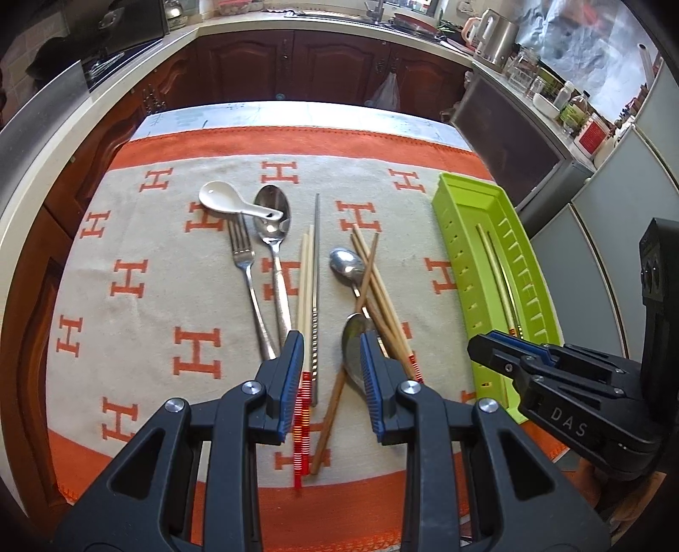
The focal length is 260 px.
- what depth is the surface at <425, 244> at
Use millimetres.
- Around 291 millimetres
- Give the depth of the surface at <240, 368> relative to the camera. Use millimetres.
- Around 197 millimetres
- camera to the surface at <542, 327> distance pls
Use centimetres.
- Around 23 centimetres
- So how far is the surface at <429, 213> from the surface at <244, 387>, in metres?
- Around 0.31 metres
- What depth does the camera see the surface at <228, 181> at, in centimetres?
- Around 29 centimetres
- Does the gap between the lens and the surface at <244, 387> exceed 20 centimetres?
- Nope
